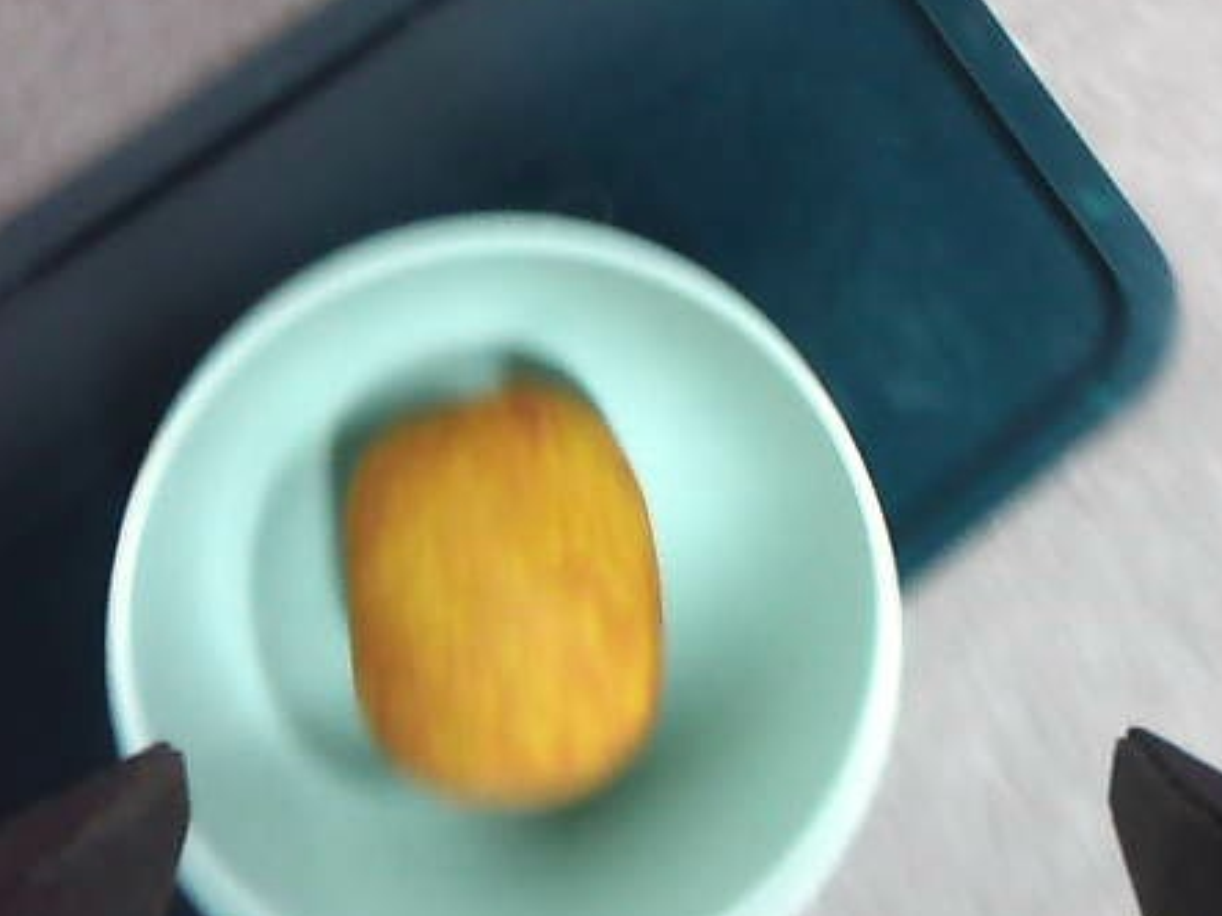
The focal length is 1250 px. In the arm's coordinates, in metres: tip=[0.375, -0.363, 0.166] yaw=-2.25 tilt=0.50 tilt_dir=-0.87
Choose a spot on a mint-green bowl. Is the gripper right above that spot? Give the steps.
Mint-green bowl: at (834, 721)
Where the gripper would land: (609, 713)
Gap right in the image: about 0.037 m
Gap up in the image: about -0.002 m
Image right, in the arm's axes = (cos(yaw), sin(yaw)) = (cos(-2.25), sin(-2.25)) = (-0.628, -0.778)
Image up, in the arm's axes = (-sin(yaw), cos(yaw)) = (0.778, -0.628)
Move = gap right * image right + gap up * image up = 0.037 * (-0.628, -0.778) + (-0.002) * (0.778, -0.628) = (-0.025, -0.028) m
New position = tip + move = (0.375, -0.363) + (-0.025, -0.028) = (0.350, -0.391) m
Length of the move = sqrt((-0.025)^2 + (-0.028)^2) = 0.038 m
Lined up (within 0.02 m)? 0.038 >= 0.02, so no
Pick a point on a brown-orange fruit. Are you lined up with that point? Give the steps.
Brown-orange fruit: at (503, 589)
Where the gripper would land: (609, 713)
Gap right in the image: about -0.018 m
Gap up in the image: about 0.021 m
Image right, in the arm's axes = (cos(yaw), sin(yaw)) = (cos(-2.25), sin(-2.25)) = (-0.628, -0.778)
Image up, in the arm's axes = (-sin(yaw), cos(yaw)) = (0.778, -0.628)
Move = gap right * image right + gap up * image up = -0.018 * (-0.628, -0.778) + 0.021 * (0.778, -0.628) = (0.028, 0.001) m
New position = tip + move = (0.375, -0.363) + (0.028, 0.001) = (0.403, -0.362) m
Length of the move = sqrt(0.028^2 + 0.001^2) = 0.028 m
Lined up (within 0.02 m)? 0.028 >= 0.02, so no
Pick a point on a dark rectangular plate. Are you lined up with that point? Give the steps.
Dark rectangular plate: at (856, 169)
Where the gripper would land: (609, 713)
Gap right in the image: about 0.054 m
Gap up in the image: about 0.111 m
Image right, in the arm's axes = (cos(yaw), sin(yaw)) = (cos(-2.25), sin(-2.25)) = (-0.628, -0.778)
Image up, in the arm's axes = (-sin(yaw), cos(yaw)) = (0.778, -0.628)
Move = gap right * image right + gap up * image up = 0.054 * (-0.628, -0.778) + 0.111 * (0.778, -0.628) = (0.052, -0.112) m
New position = tip + move = (0.375, -0.363) + (0.052, -0.112) = (0.427, -0.475) m
Length of the move = sqrt(0.052^2 + (-0.112)^2) = 0.123 m
Lined up (within 0.02 m)? 0.123 >= 0.02, so no
